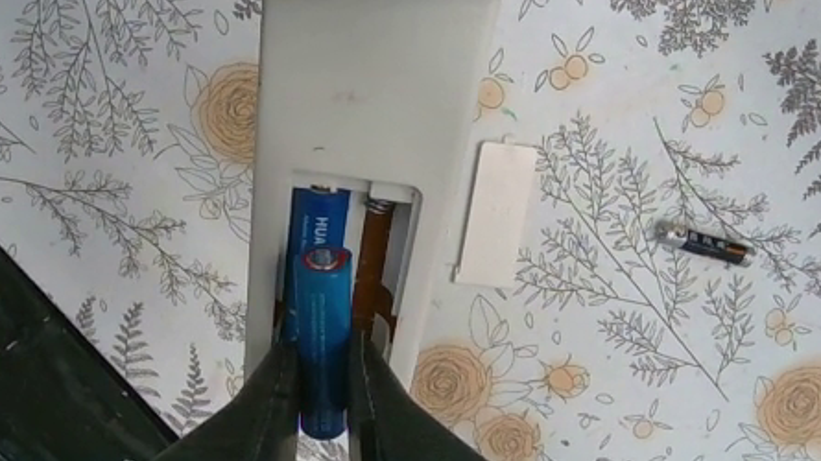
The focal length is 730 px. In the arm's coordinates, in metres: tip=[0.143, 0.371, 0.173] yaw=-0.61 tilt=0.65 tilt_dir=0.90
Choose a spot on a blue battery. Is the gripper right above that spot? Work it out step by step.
Blue battery: pixel (321, 310)
Where the gripper would land: (324, 355)
Error right in the picture: about -0.001 m
Error up in the picture: about 0.013 m
Picture right, in the arm's axes = (cos(yaw), sin(yaw)) = (cos(-0.61), sin(-0.61)) = (0.820, -0.573)
Picture up, in the arm's axes = (-sin(yaw), cos(yaw)) = (0.573, 0.820)
Move = error right * picture right + error up * picture up = -0.001 * (0.820, -0.573) + 0.013 * (0.573, 0.820) = (0.007, 0.011) m
Target = tip + move = (0.143, 0.371) + (0.007, 0.011) = (0.150, 0.382) m
Length of the move = sqrt(0.007^2 + 0.011^2) = 0.013 m
Lined up (within 0.02 m)? 0.013 < 0.02, so yes
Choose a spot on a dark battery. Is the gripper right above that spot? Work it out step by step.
Dark battery: pixel (703, 242)
Where the gripper would land: (324, 355)
Error right in the picture: about 0.166 m
Error up in the picture: about -0.009 m (as if seen from straight overhead; perspective puts the point's pixel above the landing spot)
Picture right, in the arm's axes = (cos(yaw), sin(yaw)) = (cos(-0.61), sin(-0.61)) = (0.820, -0.573)
Picture up, in the arm's axes = (-sin(yaw), cos(yaw)) = (0.573, 0.820)
Move = error right * picture right + error up * picture up = 0.166 * (0.820, -0.573) + (-0.009) * (0.573, 0.820) = (0.131, -0.102) m
Target = tip + move = (0.143, 0.371) + (0.131, -0.102) = (0.274, 0.269) m
Length of the move = sqrt(0.131^2 + (-0.102)^2) = 0.166 m
Lined up (within 0.02 m)? 0.166 >= 0.02, so no
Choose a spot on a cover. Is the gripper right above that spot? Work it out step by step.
Cover: pixel (497, 214)
Where the gripper would land: (324, 355)
Error right in the picture: about 0.078 m
Error up in the picture: about 0.003 m
Picture right, in the arm's axes = (cos(yaw), sin(yaw)) = (cos(-0.61), sin(-0.61)) = (0.820, -0.573)
Picture up, in the arm's axes = (-sin(yaw), cos(yaw)) = (0.573, 0.820)
Move = error right * picture right + error up * picture up = 0.078 * (0.820, -0.573) + 0.003 * (0.573, 0.820) = (0.066, -0.042) m
Target = tip + move = (0.143, 0.371) + (0.066, -0.042) = (0.209, 0.329) m
Length of the move = sqrt(0.066^2 + (-0.042)^2) = 0.078 m
Lined up (within 0.02 m)? 0.078 >= 0.02, so no
